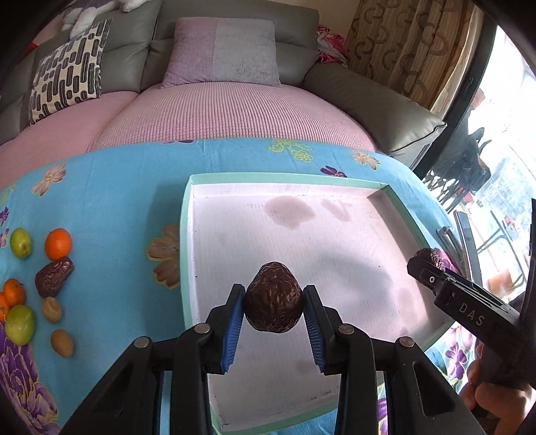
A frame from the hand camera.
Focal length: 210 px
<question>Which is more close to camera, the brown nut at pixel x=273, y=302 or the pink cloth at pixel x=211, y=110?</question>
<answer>brown nut</answer>
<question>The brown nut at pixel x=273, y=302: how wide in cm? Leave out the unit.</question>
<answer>3.3</answer>
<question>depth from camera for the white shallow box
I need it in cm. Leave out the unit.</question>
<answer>23.1</answer>
